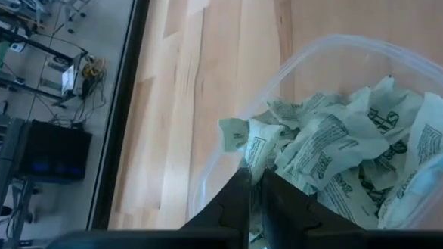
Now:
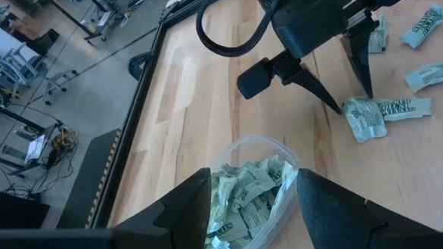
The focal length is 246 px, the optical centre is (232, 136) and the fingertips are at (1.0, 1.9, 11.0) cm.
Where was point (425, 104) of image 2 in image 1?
out of view
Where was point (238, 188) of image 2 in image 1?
[308, 153]
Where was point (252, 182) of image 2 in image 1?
[341, 141]
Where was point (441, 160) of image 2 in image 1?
out of view
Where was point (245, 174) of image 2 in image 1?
[322, 123]
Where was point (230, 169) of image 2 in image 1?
[284, 109]
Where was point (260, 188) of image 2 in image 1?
[357, 151]
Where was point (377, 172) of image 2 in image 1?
out of view
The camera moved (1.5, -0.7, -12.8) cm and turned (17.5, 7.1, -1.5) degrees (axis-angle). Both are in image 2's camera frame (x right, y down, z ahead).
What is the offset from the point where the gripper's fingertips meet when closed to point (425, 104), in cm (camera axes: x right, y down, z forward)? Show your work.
In image 1: out of view, so can't triangulate
Depth ~ 23.1 cm
Right of the camera ~ 18.4 cm
Down from the camera ~ -3.1 cm
Offset = (right, down, depth) - fingertips = (18.4, -3.1, 23.1) - (1.0, 1.9, 11.0) = (17.4, -5.0, 12.1) cm
Would closing now pinch that exact spot? no
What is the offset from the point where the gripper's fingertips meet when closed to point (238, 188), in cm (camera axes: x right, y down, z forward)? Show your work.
In image 1: (308, 153)
Lens distortion: small
Corrected for the turn = (308, 153) rotated by (-17.5, -7.1, 1.5) degrees = (278, 233)
Shift in y = 233 - 188 = 45 px
Pixels from centre = 233 - 136 = 97 px
Depth = (focal length * move down - pixels from centre * move ahead) / shift = (246 * (-0.7) - 97 * (-12.8)) / 45 = (-172.2 - (-1241.6)) / 45 = 1069.4 / 45 = 23.8 cm
Right of the camera = (x - centre x) * depth / focal length = (238 - 232) * 23.8 / 246 = 0.6 cm
Down from the camera = (y - centre y) * depth / focal length = (188 - 136) * 23.8 / 246 = 5.0 cm
Offset = (right, down, depth) - fingertips = (0.6, 5.0, 23.8) - (1.0, 1.9, 11.0) = (-0.4, 3.1, 12.8) cm
Would closing now pinch that exact spot? no
